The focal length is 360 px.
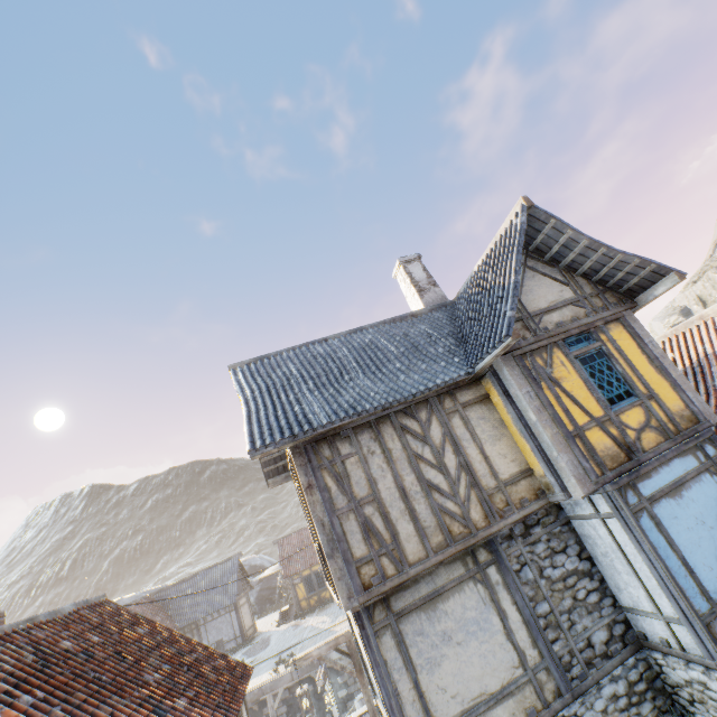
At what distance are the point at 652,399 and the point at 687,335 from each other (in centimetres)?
469

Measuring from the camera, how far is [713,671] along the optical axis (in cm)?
573

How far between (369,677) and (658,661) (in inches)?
225

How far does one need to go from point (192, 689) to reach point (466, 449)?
7.10 m

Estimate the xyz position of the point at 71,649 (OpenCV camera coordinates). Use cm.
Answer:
(-513, 519, 640)

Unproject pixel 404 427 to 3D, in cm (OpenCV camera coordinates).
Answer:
(98, 145, 755)

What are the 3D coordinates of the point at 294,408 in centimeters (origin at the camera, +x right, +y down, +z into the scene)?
(-136, 105, 759)

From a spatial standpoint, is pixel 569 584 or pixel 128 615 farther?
pixel 128 615

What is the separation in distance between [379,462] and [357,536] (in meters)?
1.40

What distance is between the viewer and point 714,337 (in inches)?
383

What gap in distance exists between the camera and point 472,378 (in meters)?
8.13

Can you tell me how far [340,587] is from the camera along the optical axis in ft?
20.3

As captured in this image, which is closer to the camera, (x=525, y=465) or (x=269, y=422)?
(x=269, y=422)

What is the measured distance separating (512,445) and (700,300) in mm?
51096

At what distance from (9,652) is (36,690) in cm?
103

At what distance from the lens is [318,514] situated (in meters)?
6.65

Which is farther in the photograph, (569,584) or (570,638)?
(569,584)

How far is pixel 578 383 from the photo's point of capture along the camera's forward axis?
7.65 m

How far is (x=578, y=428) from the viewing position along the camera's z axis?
7125 millimetres

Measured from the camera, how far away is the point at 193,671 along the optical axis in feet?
24.9

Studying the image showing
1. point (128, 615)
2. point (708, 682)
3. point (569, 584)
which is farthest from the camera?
point (128, 615)

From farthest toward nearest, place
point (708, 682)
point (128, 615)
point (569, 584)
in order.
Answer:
point (128, 615)
point (569, 584)
point (708, 682)

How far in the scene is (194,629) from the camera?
89.6 feet
